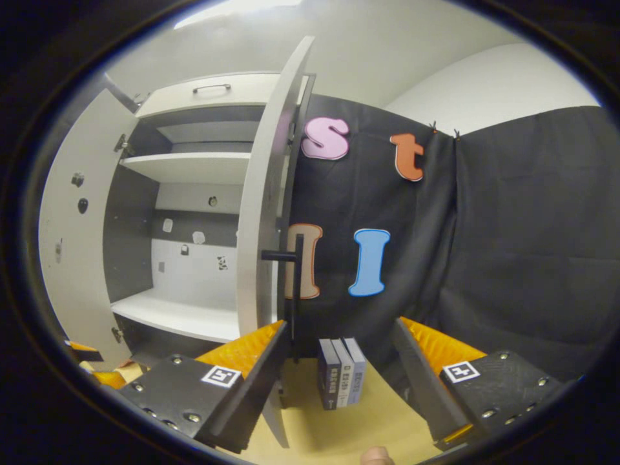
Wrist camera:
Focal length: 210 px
[INFO] 3D dist the spot at (385, 366) to the black cloth wall located at (505, 245): 859 millimetres
[INFO] the black cloth wall located at (505, 245) depth: 505 millimetres
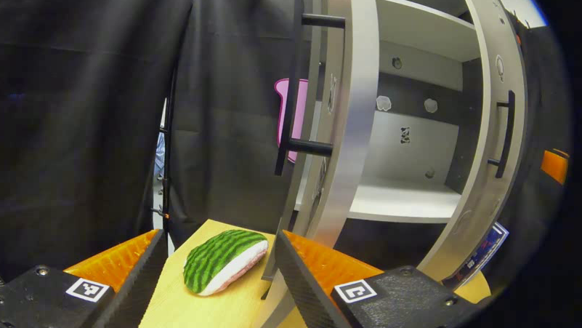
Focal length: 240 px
[INFO] 3D dist the spot at (73, 48) to the watermelon-patterned cushion located at (224, 261): 597 millimetres
[INFO] the spot at (73, 48) depth: 236 millimetres
